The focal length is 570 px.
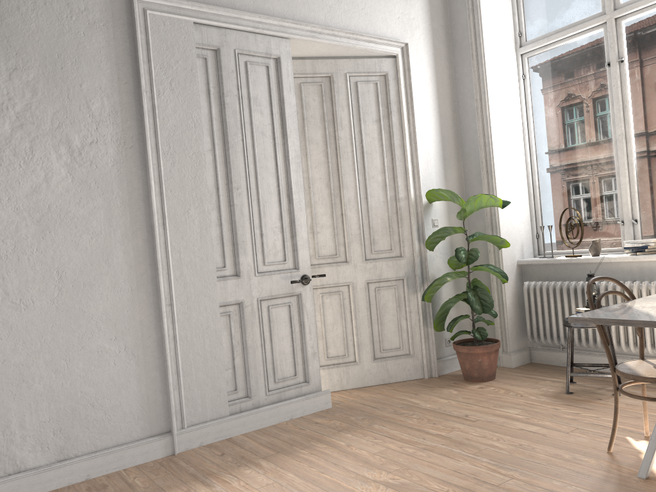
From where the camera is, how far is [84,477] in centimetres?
328

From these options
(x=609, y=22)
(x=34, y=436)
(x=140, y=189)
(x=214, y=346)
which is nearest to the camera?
(x=34, y=436)

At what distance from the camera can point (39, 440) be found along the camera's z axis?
3181mm

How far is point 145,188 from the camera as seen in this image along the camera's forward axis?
11.8 feet

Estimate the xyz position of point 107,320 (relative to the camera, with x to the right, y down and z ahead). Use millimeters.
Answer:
(-1327, 420, 3425)

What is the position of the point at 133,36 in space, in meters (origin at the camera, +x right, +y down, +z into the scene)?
(-1.23, -1.36, 3.59)

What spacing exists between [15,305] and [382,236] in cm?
285

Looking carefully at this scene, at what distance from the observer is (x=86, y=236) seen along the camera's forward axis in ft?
11.1

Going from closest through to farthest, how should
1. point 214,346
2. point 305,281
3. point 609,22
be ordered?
point 214,346, point 305,281, point 609,22

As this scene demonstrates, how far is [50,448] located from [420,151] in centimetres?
361

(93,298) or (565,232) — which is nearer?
(93,298)

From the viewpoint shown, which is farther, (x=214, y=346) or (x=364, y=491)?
(x=214, y=346)

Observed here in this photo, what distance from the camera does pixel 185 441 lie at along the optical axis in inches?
143

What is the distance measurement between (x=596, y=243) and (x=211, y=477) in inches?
137

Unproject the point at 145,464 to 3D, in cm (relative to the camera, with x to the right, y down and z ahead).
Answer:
(-112, 130, 346)

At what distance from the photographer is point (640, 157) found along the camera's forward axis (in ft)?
14.8

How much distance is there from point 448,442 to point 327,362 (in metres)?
1.60

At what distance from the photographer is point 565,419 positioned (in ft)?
11.7

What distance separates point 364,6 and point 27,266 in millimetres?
3295

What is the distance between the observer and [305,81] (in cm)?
478

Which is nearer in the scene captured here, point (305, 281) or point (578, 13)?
point (305, 281)

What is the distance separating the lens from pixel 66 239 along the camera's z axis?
130 inches

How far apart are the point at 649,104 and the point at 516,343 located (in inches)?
88.3
